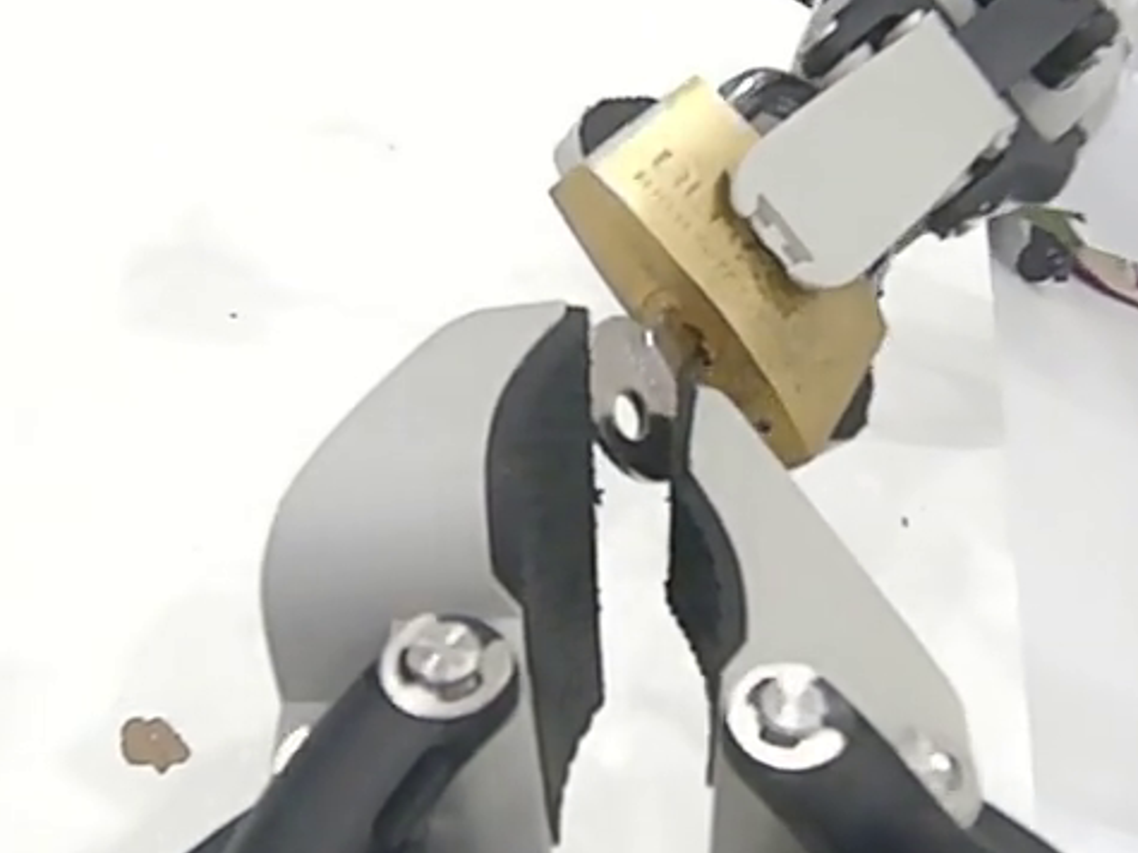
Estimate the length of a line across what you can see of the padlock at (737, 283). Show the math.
Physical size ≈ 4.5 cm
Opposite edges: (622, 130), (839, 419)
Size in the image = √((839 − 622)² + (419 − 130)²) = 361 px
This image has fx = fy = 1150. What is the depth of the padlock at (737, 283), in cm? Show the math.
Depth = focal length × physical size ÷ size in the image = 1150 × 4.5 ÷ 361 = 14.3 cm
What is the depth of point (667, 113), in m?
0.143
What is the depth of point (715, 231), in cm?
14.0
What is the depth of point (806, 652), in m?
0.094
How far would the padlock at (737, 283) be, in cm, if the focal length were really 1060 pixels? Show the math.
Depth = focal length × physical size ÷ size in the image = 1060 × 4.5 ÷ 361 = 13.2 cm
